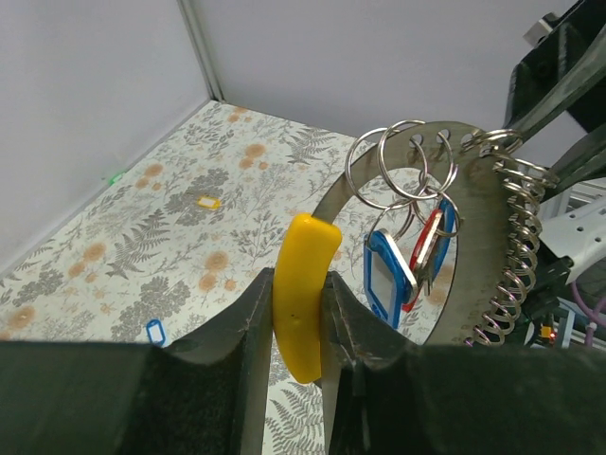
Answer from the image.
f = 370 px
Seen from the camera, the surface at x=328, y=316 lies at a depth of 10.5 centimetres.
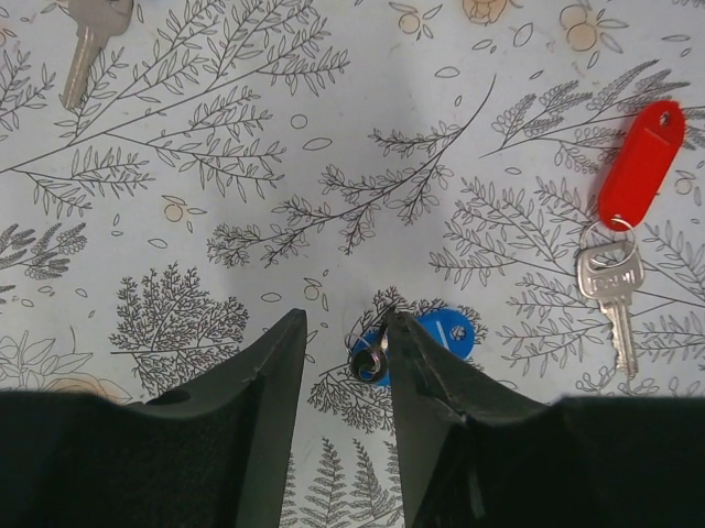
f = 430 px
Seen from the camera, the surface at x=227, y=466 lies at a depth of 6.1 centimetres.
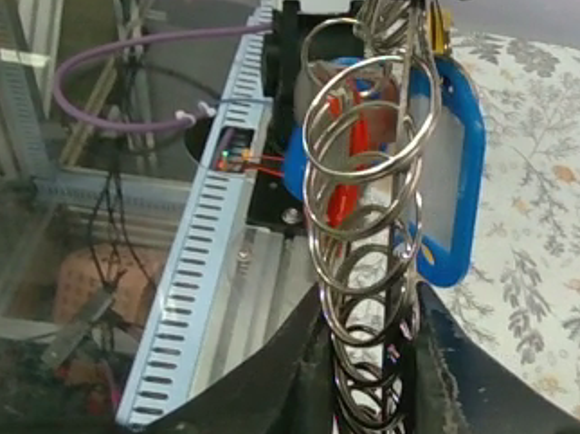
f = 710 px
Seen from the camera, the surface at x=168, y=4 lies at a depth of 76.2 centimetres.
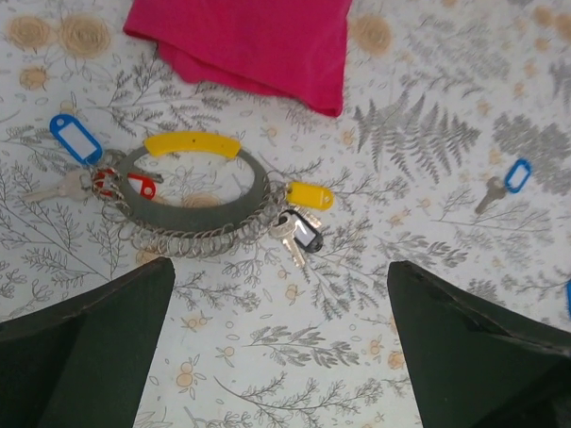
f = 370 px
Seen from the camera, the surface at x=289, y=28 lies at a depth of 32.6 centimetres.
